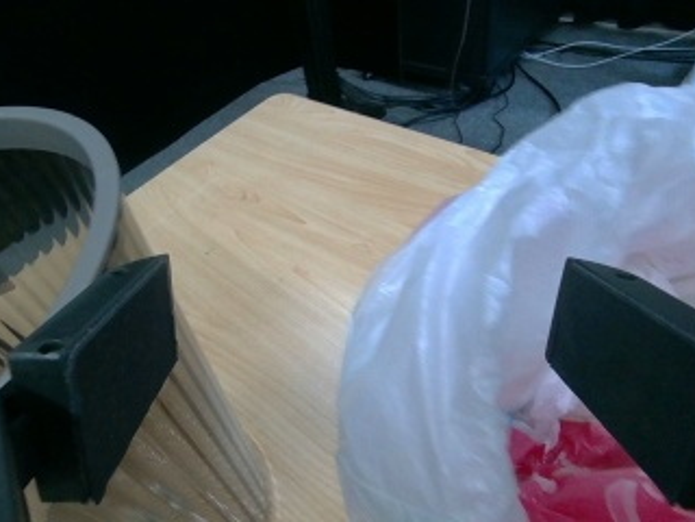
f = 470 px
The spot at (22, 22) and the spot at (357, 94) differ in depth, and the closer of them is the spot at (22, 22).
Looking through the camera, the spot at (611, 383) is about 8.5 centimetres away.
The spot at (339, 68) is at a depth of 168.8 centimetres.
